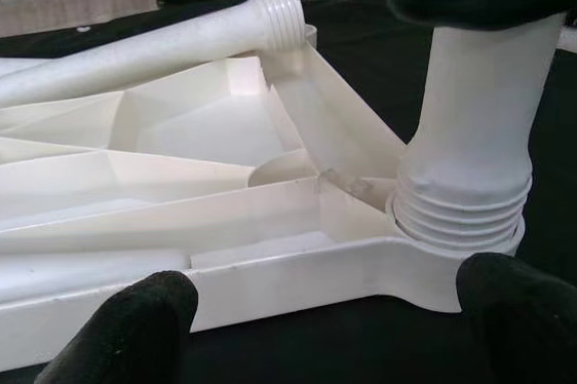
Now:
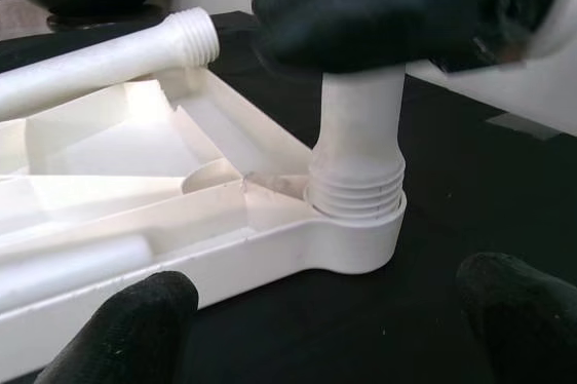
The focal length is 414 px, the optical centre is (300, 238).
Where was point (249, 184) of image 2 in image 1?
[325, 183]
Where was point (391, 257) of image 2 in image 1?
hidden
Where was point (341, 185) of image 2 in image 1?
[436, 202]
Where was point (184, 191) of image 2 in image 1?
[250, 183]
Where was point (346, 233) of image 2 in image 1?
[434, 261]
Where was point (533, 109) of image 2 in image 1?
out of view
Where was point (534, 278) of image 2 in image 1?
on the gripper
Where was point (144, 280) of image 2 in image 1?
on the gripper
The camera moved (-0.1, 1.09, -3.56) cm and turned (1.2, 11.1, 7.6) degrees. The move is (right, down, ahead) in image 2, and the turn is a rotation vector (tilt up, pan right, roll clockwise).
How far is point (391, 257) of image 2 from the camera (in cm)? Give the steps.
Match in image 1: hidden, so can't triangulate
Depth by eye ≈ 25.5 cm
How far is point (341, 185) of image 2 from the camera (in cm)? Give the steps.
Match in image 1: (436, 202)
Lens distortion: small
With the camera's turn undone = (436, 202) rotated by (-1.2, -11.1, -7.6) degrees = (346, 200)
Shift in y = 200 - 185 = 15 px
Pixels from centre = 200 - 238 = -38 px
Depth = (focal length * move down - pixels from centre * move ahead) / shift = (414 * 1.09 - (-38) * (-3.56)) / 15 = (451.26 - 135.28) / 15 = 315.98 / 15 = 21.1 cm
